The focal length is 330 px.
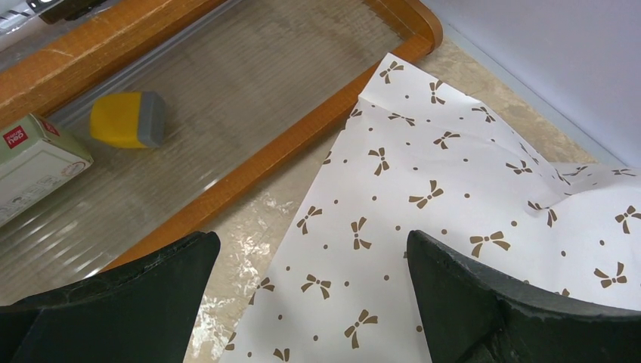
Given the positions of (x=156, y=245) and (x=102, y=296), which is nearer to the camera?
(x=102, y=296)

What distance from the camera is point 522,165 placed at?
0.181 metres

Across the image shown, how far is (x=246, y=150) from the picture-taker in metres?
0.293

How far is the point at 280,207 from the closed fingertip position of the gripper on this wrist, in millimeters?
136

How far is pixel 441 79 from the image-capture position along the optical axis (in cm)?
31.0

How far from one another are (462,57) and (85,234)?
37.9 centimetres

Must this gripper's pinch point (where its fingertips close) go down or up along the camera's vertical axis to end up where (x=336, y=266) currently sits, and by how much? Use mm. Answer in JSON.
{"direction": "down", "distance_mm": 21}

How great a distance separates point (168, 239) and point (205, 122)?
0.112 m

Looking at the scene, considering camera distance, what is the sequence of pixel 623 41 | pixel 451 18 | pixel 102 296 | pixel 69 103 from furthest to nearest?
pixel 451 18 > pixel 69 103 > pixel 623 41 > pixel 102 296

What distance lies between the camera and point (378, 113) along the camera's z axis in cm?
21.1

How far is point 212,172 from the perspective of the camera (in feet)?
0.945

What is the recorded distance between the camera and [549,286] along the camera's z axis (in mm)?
151

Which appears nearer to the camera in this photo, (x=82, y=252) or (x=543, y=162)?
(x=543, y=162)

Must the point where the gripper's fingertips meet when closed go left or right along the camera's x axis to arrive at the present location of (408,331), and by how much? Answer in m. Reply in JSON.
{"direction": "right", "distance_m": 0.047}

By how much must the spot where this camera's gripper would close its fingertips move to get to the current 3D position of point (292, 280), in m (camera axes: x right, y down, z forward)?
(-0.011, 0.030, 0.036)

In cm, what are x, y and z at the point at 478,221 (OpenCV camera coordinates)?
(7.6, 1.8, 16.1)

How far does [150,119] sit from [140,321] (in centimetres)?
21.3

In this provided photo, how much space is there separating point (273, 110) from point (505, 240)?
22.2cm

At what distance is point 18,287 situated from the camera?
0.865 feet

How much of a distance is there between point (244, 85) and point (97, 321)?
0.883 feet

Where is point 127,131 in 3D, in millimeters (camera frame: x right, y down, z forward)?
(-158, -42, 258)

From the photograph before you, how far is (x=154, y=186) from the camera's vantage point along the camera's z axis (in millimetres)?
285

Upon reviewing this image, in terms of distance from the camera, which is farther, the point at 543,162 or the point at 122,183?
the point at 122,183

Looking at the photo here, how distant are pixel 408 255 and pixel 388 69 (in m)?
0.136

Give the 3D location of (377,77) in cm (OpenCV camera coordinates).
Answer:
(3.6, -7.4, 22.4)

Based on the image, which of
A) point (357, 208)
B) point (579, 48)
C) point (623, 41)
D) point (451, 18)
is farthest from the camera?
point (451, 18)

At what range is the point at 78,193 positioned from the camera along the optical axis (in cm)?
28.1
